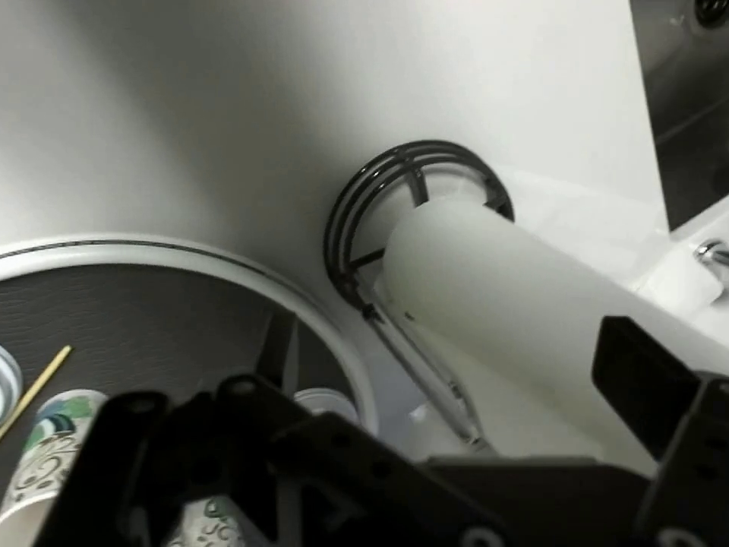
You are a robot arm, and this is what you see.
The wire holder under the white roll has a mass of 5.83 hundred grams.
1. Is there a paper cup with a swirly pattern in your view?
Yes, there is.
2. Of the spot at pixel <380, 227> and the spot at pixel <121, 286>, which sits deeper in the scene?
spot at pixel <380, 227>
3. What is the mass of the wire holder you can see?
The wire holder has a mass of 5.83 hundred grams.
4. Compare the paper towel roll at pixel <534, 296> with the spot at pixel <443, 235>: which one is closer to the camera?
paper towel roll at pixel <534, 296>
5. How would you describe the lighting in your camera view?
Dim and uneven, with soft shadows.
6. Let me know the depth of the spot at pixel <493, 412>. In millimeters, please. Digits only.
306
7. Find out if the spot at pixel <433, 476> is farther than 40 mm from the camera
Yes.
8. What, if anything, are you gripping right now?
Nothing appears to be held between the gripper's jaws.
